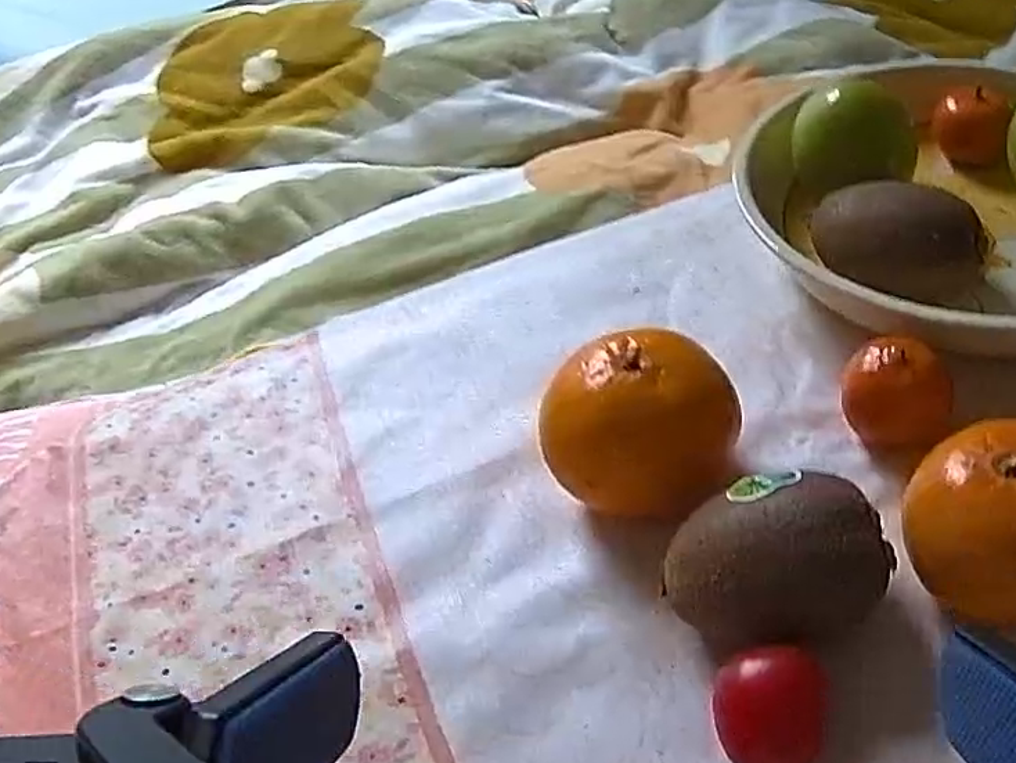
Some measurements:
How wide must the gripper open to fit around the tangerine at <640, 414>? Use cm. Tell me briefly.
Measured across, the tangerine at <640, 414> comes to 6.1 cm.

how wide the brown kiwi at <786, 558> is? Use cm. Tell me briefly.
The brown kiwi at <786, 558> has a width of 6.3 cm.

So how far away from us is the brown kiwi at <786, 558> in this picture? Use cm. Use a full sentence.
In this image, the depth of the brown kiwi at <786, 558> is roughly 26.9 cm.

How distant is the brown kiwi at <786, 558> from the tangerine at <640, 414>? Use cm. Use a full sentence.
A string stretched from the tangerine at <640, 414> to the brown kiwi at <786, 558> would measure 6.4 cm.

